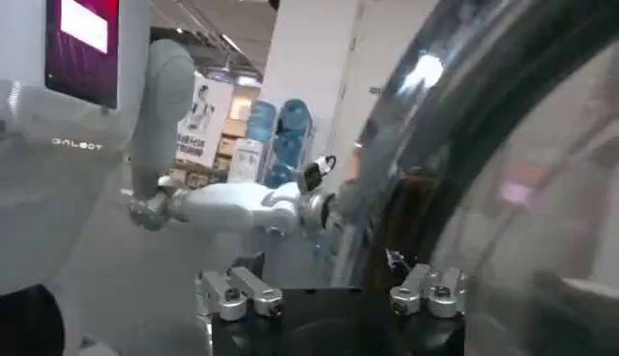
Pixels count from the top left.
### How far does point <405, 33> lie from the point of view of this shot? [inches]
Maybe 147.6 in.

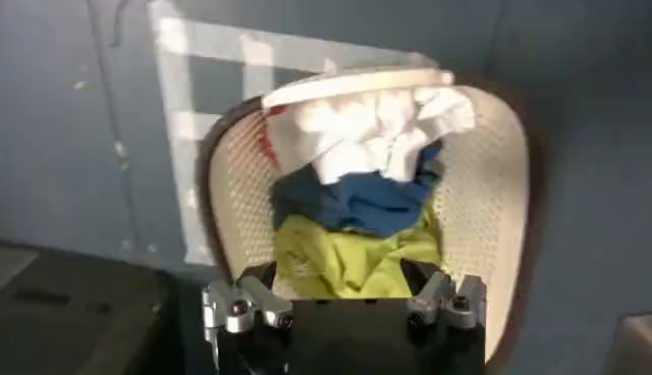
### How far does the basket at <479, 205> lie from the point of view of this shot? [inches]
Maybe 13.6 in.

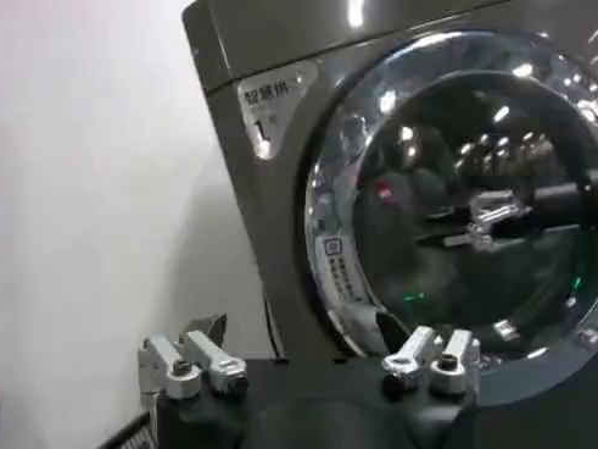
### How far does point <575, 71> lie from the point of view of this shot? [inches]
Maybe 22.6 in.

